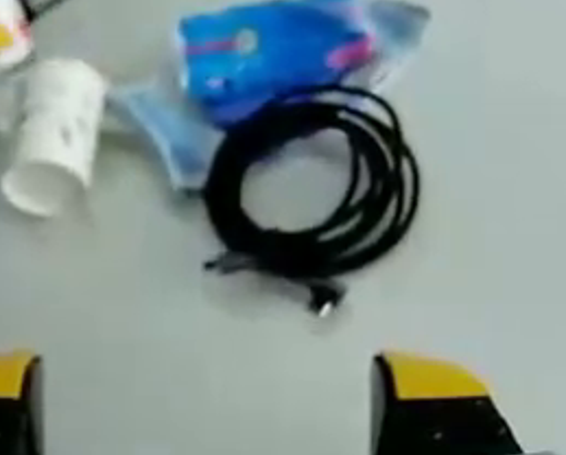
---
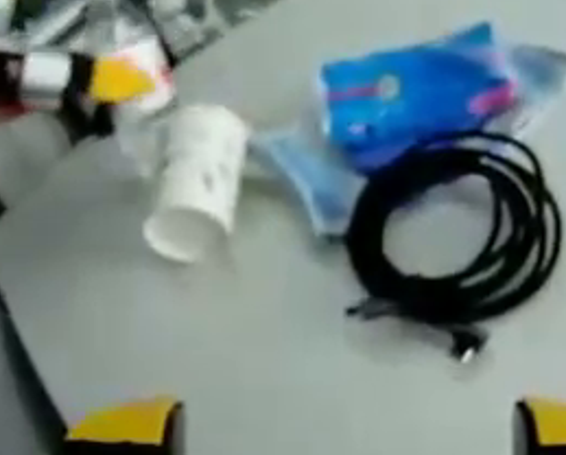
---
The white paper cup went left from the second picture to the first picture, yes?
Yes
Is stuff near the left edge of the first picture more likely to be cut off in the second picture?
No
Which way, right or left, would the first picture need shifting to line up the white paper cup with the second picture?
Right
